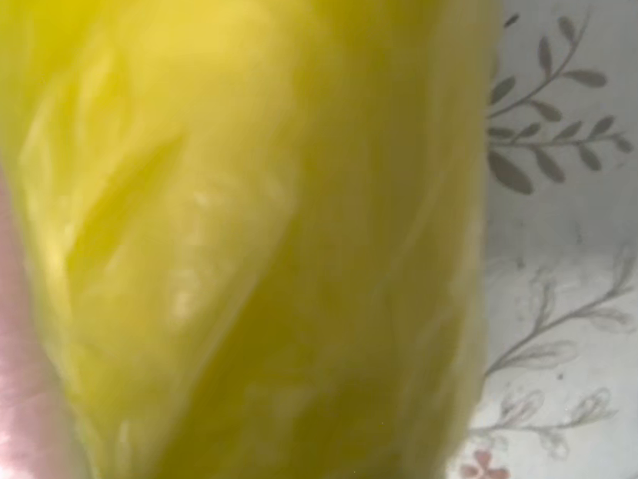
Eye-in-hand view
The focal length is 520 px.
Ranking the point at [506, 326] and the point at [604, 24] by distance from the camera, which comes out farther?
The farther one is the point at [506, 326].
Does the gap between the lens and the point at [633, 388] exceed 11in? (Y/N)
N.
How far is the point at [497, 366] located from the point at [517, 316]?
roughly 0.6in
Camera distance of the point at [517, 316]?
The point at [517, 316] sits about 5.6in away.
